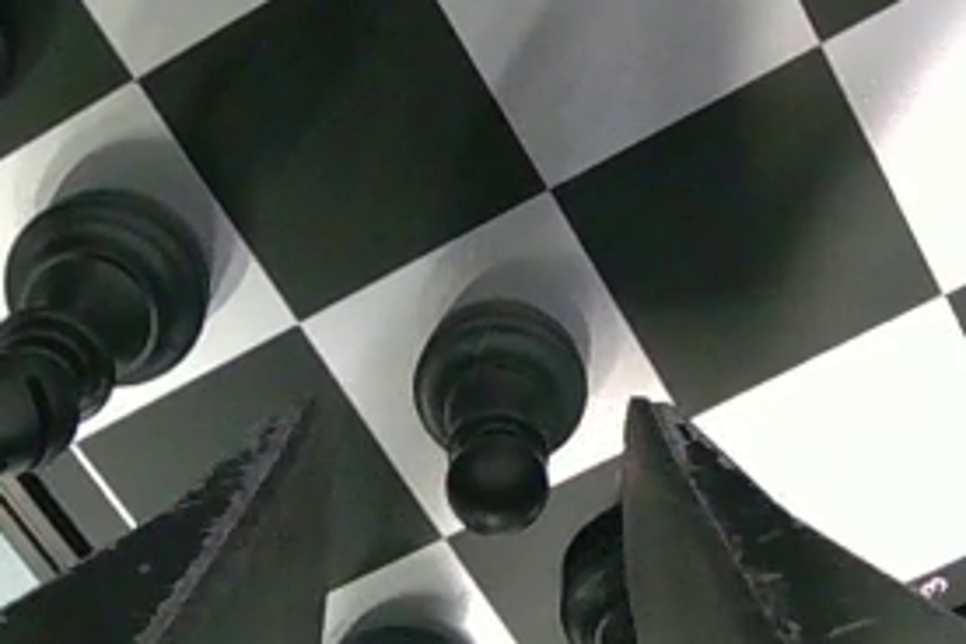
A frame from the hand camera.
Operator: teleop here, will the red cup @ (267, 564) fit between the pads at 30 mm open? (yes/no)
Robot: I don't see a red cup.
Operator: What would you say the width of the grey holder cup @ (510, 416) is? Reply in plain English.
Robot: I can't see the grey holder cup here.
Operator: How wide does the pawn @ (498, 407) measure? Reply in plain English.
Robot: 19 mm, roughly.
